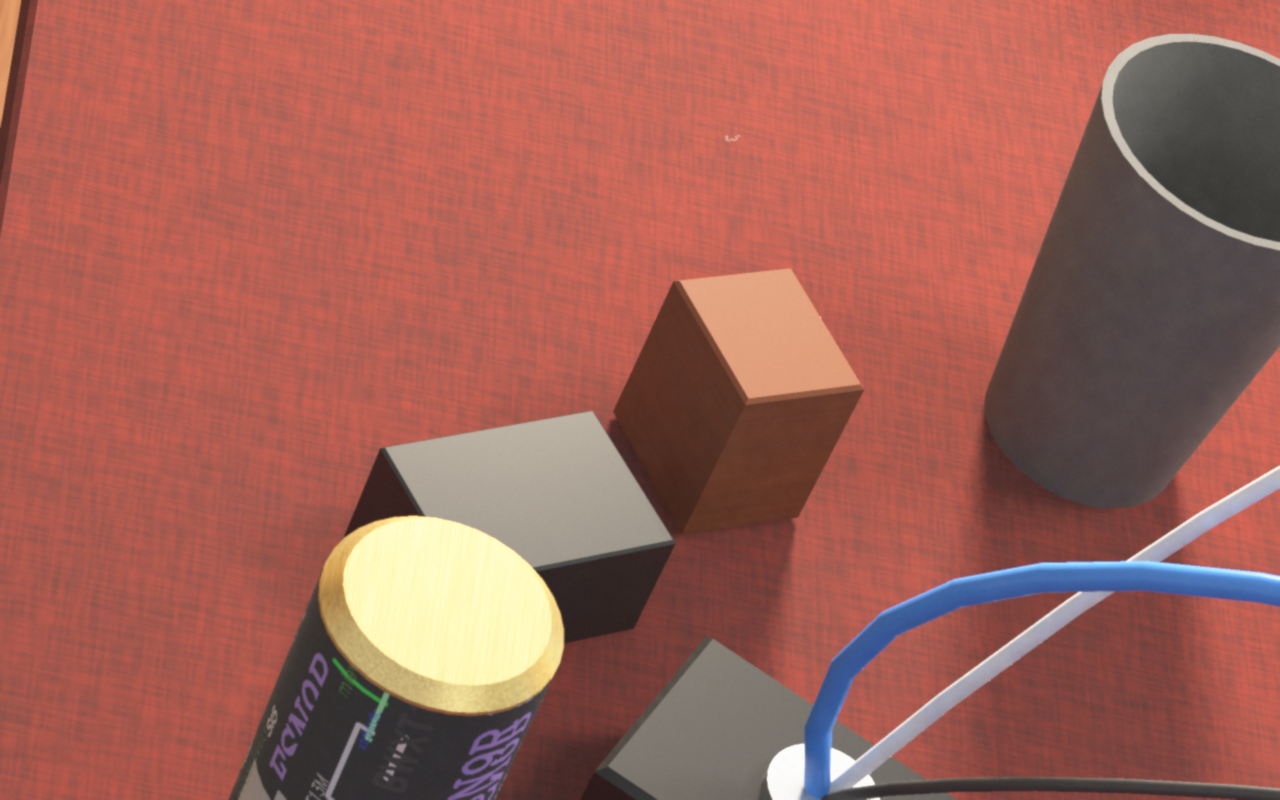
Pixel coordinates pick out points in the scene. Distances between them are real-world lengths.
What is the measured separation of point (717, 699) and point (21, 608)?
169mm

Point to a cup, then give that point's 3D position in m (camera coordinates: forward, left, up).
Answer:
(1149, 275), at (1.105, -0.132, 0.032)

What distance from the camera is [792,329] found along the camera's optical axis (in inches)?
43.37

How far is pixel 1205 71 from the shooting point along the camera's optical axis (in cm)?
114.7

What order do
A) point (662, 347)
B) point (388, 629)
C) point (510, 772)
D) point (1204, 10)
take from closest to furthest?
point (388, 629) < point (510, 772) < point (662, 347) < point (1204, 10)

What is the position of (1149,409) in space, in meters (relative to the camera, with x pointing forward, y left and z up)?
(1.139, -0.136, -0.003)

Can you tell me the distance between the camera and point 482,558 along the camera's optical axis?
0.894 metres

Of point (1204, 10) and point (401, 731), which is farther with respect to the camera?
point (1204, 10)

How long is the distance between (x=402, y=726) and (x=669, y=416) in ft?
0.832

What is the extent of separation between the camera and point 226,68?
118.2 cm

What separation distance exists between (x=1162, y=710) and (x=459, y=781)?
0.974 feet

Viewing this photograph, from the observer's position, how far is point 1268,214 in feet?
3.814

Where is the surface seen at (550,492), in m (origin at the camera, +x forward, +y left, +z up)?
(1.058, 0.022, -0.023)

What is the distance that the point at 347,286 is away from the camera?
1.137 meters

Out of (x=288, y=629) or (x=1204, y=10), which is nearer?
(x=288, y=629)

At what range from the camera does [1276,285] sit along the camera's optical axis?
3.611 ft

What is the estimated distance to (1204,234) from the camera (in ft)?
3.570
